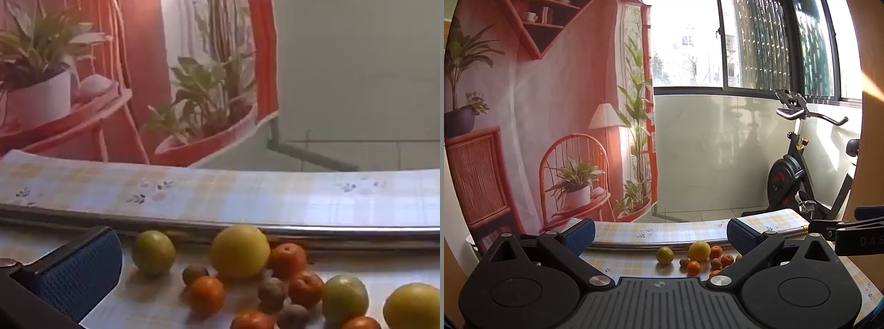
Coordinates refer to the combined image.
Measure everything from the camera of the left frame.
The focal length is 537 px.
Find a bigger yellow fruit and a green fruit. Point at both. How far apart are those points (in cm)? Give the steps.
Bigger yellow fruit: pixel (240, 252), depth ≈ 51.8 cm
Green fruit: pixel (154, 252), depth ≈ 53.0 cm
Offset in the image plane ≈ 9.3 cm
Depth offset = 53.0 - 51.8 = 1.2 cm
Straight-line distance = √(offset in the image plane² + depth offset²) = √(9.3² + 1.2²) = 9.4 cm
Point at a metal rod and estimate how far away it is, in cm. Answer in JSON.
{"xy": [320, 230], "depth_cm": 55.9}
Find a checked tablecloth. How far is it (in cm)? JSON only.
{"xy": [392, 190], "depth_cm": 67.1}
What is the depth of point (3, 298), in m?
0.073
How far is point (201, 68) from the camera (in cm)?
129.0
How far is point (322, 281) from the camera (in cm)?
49.6
